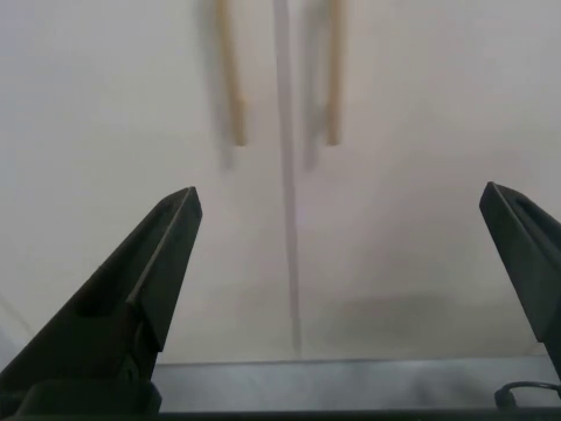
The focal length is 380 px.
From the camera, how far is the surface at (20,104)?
about 0.321 m

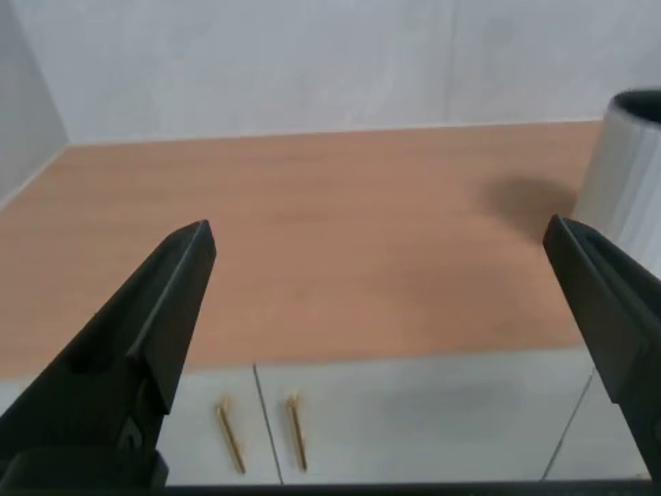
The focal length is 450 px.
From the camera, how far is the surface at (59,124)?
about 0.902 m

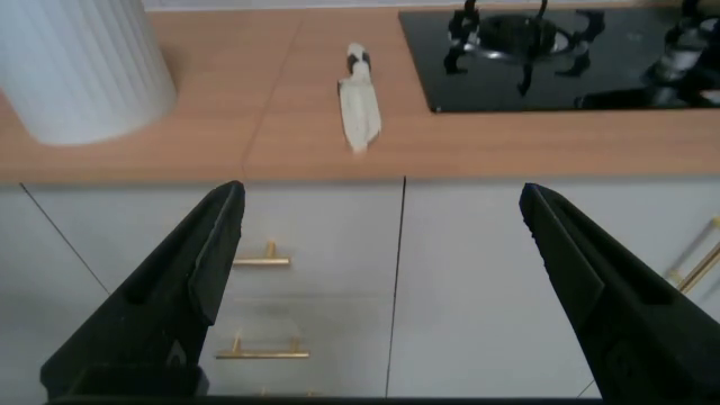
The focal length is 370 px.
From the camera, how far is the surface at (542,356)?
about 0.695 m

